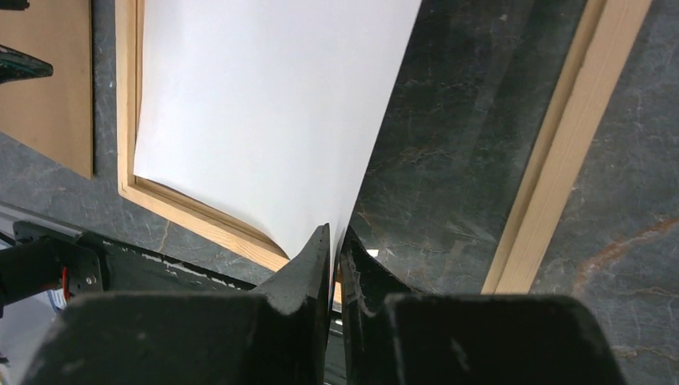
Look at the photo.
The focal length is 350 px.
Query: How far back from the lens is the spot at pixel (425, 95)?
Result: 0.20 m
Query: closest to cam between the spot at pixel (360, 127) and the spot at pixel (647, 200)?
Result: the spot at pixel (647, 200)
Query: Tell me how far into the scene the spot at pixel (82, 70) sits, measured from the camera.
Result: 0.34 m
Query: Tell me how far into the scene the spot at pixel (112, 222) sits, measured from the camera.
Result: 0.37 m
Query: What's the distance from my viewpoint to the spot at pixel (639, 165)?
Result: 0.16 m
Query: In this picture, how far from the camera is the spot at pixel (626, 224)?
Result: 0.17 m
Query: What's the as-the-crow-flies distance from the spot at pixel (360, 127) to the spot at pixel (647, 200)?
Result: 0.15 m
